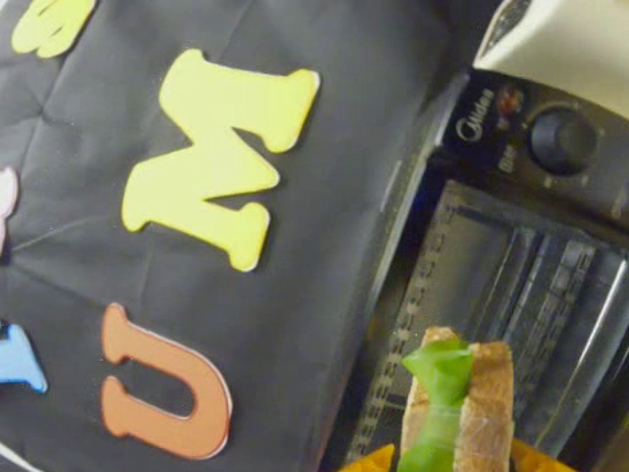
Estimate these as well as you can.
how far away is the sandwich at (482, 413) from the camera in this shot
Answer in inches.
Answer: 4.1 in.
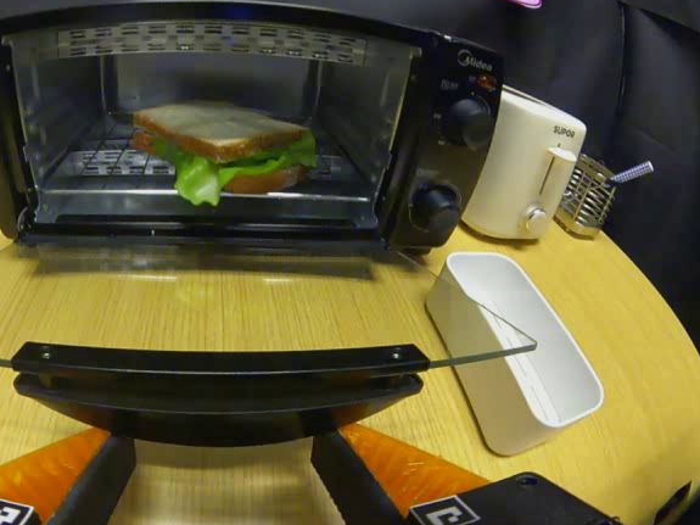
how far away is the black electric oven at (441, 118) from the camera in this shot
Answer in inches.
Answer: 8.5 in.
